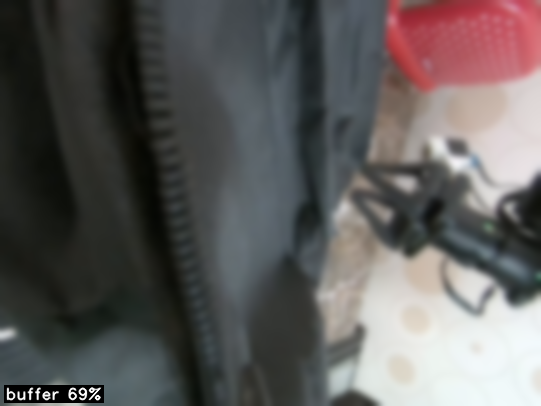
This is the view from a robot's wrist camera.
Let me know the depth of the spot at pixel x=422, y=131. ~31.8 inches
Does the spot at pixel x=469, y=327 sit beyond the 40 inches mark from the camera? Nope
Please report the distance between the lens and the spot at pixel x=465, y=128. ~29.8 inches
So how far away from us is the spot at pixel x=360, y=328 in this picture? ~32.6 inches
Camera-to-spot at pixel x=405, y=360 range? ~30.7 inches
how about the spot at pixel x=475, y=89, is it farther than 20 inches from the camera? Yep
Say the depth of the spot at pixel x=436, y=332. ~29.5 inches
